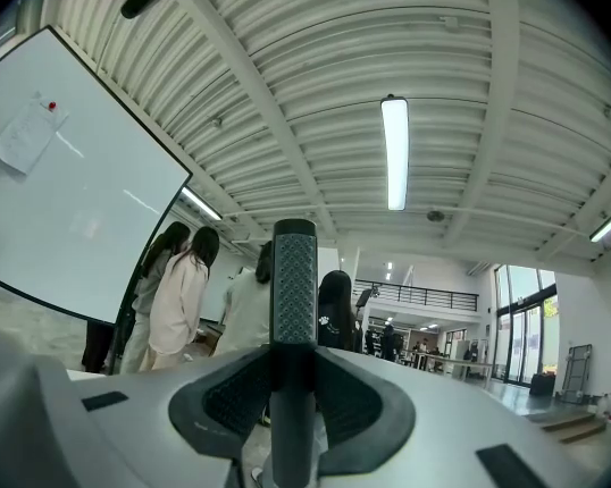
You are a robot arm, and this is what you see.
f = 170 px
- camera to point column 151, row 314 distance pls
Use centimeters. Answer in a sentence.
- From the viewpoint of this photo, point column 151, row 314 is 78.2 cm away.
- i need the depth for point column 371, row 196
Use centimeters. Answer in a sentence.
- Point column 371, row 196 sits 219.8 cm from the camera.
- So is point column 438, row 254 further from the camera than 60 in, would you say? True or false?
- true
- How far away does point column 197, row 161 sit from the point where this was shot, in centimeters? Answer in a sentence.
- The depth of point column 197, row 161 is 228.5 cm.
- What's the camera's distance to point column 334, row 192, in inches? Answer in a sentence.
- The camera sees point column 334, row 192 at a depth of 91.2 in.
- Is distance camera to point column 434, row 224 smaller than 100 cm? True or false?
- false
